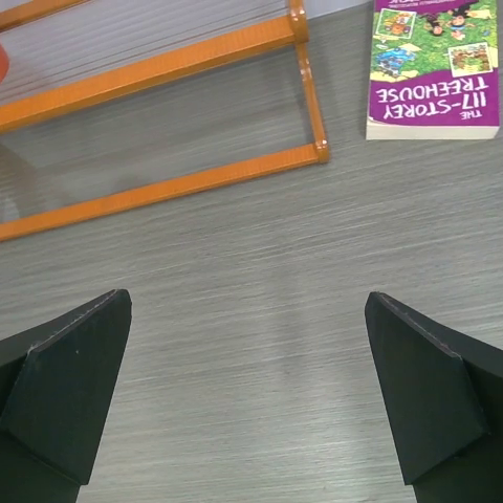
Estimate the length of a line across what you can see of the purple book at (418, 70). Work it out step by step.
Real size ≈ 12.8 cm
Edge pixels: (370, 70), (498, 70)
Size in the image = 498 - 370 = 128 px
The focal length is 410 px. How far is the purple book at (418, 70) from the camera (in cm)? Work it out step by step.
Distance = focal length × real size / size in the image = 410 × 12.8 / 128 = 41.0 cm
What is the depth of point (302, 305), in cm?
41.7
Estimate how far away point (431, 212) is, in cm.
41.3
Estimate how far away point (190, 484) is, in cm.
39.4
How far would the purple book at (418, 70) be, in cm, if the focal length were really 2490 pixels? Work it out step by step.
Distance = focal length × real size / size in the image = 2490 × 12.8 / 128 = 249.0 cm
